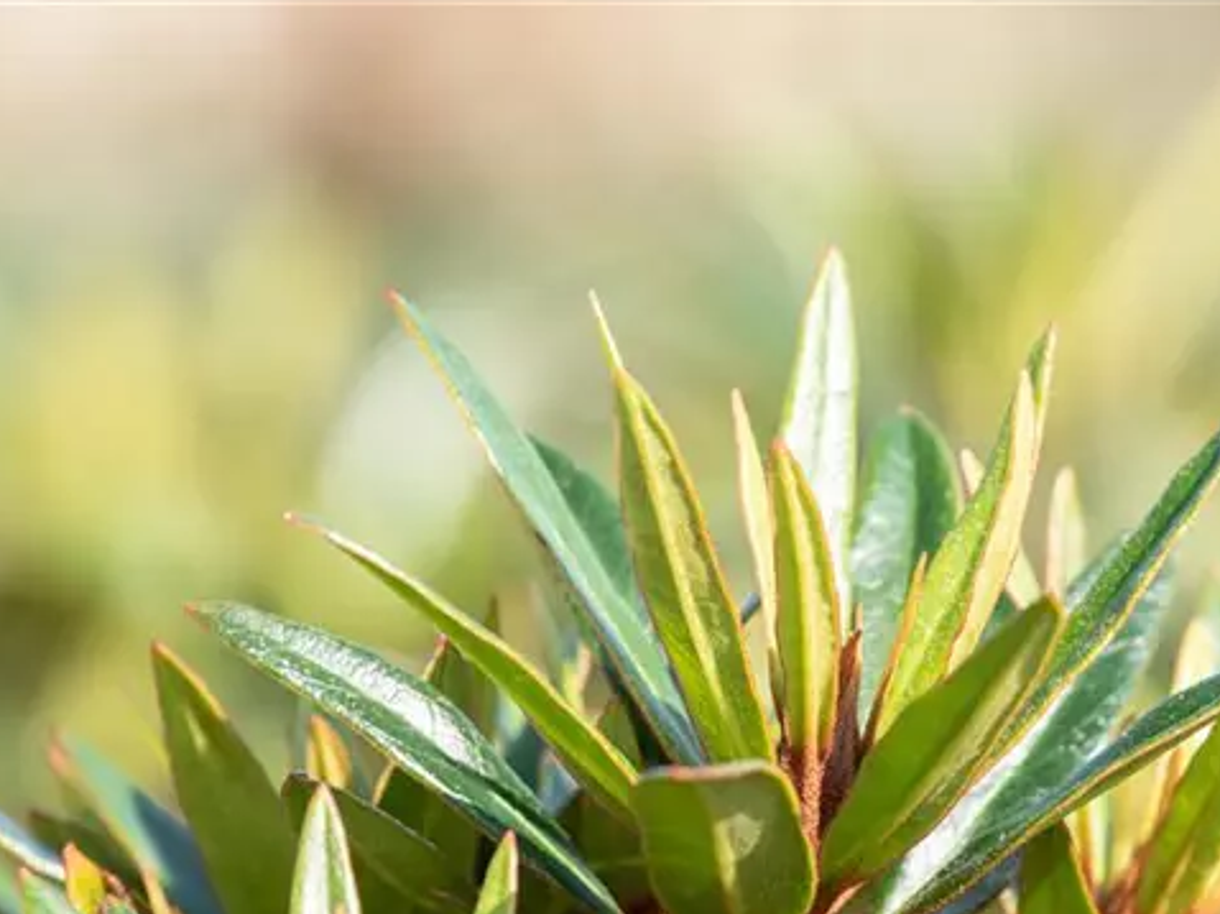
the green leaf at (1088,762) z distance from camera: 0.342 m
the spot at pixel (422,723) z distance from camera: 0.342 m
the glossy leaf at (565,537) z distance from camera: 0.348 m
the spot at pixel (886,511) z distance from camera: 0.379 m
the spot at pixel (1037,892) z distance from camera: 0.368 m
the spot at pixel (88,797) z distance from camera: 0.397 m
